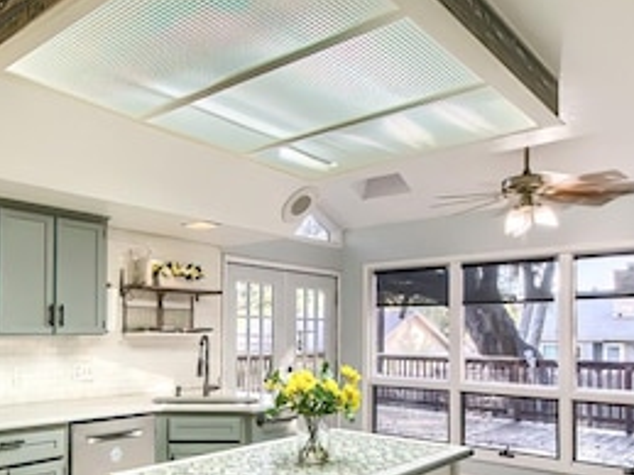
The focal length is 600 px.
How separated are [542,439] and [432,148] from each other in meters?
3.43

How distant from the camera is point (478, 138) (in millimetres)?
3257

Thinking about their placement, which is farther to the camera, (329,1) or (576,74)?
(576,74)

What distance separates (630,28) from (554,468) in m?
3.84

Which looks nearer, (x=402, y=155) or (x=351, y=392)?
(x=351, y=392)

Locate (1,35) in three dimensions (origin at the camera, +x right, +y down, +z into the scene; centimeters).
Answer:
(-114, -71, 209)

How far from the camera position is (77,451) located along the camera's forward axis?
327cm

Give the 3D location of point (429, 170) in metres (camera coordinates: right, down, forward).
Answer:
(0.88, -0.51, 5.30)

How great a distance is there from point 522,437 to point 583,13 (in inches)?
161

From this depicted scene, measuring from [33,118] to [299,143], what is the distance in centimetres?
137

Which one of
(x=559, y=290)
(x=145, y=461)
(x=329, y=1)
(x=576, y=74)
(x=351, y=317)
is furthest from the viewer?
(x=351, y=317)

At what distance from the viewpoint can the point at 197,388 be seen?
15.9 feet

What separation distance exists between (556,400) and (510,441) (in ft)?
1.93

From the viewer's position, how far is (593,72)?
3063 millimetres

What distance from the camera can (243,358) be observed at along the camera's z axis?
5.47 m

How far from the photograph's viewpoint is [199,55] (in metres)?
2.17

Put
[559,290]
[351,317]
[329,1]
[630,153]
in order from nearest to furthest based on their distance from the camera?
[329,1], [630,153], [559,290], [351,317]

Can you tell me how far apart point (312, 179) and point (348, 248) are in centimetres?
299

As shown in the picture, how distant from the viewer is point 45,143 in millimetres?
3116

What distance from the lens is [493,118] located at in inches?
118

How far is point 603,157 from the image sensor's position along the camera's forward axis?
15.7 ft

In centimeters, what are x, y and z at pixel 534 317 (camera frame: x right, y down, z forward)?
(189, 77, 566)

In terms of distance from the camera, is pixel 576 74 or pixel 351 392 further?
pixel 576 74
